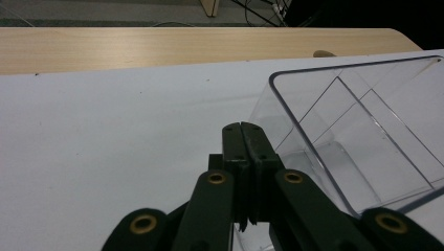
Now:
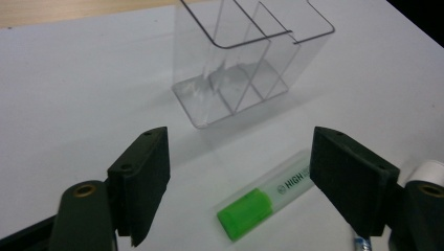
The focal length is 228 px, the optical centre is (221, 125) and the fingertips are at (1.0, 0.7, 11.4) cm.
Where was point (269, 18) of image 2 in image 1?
[379, 103]
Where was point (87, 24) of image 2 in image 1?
[126, 77]
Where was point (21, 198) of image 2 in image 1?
out of view
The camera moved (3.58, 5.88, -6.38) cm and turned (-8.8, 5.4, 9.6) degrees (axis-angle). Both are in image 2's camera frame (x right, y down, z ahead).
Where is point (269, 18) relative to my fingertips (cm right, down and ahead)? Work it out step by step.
Same point in image 1: (379, 103)
Lens distortion: small
Without the rotation = (379, 103) rotated by (8.8, -5.4, -9.6) degrees = (345, 45)
Parallax in x = 345 - 269 = 76 px
Pixels from centre = 345 - 221 = 124 px
Depth = (focal length · move right - pixels from centre · move ahead) / parallax = (228 · 3.58 - 124 · (-6.38)) / 76 = (816.24 - (-791.12)) / 76 = 1607.36 / 76 = 21.1 cm
Right of the camera ≈ 4.5 cm
Down from the camera ≈ -10.1 cm
From the fingertips = (right, down, depth) - fingertips = (4.5, -10.1, 21.1) - (1.0, 0.7, 11.4) = (3.5, -10.8, 9.7) cm
Between the fingers? no
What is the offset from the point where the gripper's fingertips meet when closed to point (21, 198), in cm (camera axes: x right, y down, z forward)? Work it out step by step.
Same point in image 1: out of view, so can't triangulate
Depth ≈ 16.1 cm
Right of the camera ≈ -14.3 cm
Down from the camera ≈ 5.2 cm
From the fingertips = (right, down, depth) - fingertips = (-14.3, 5.2, 16.1) - (1.0, 0.7, 11.4) = (-15.3, 4.5, 4.7) cm
Between the fingers? no
